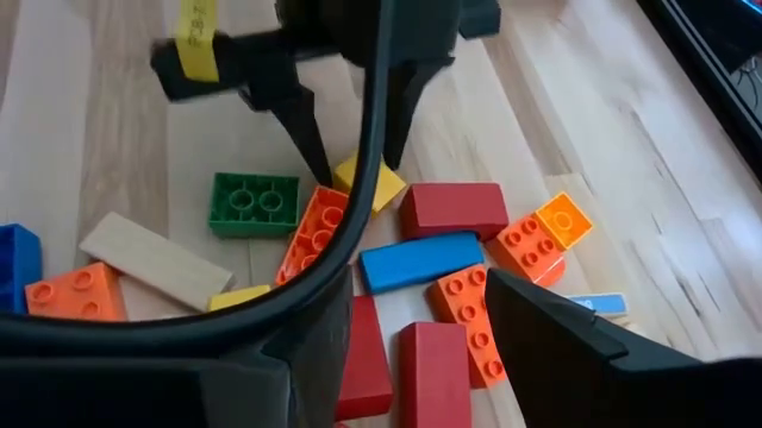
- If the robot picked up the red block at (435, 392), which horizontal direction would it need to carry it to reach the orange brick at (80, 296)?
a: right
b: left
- b: left
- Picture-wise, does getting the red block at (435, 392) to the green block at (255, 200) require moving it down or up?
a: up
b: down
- a: up
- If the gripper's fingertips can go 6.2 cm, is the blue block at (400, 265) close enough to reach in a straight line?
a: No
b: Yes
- a: No
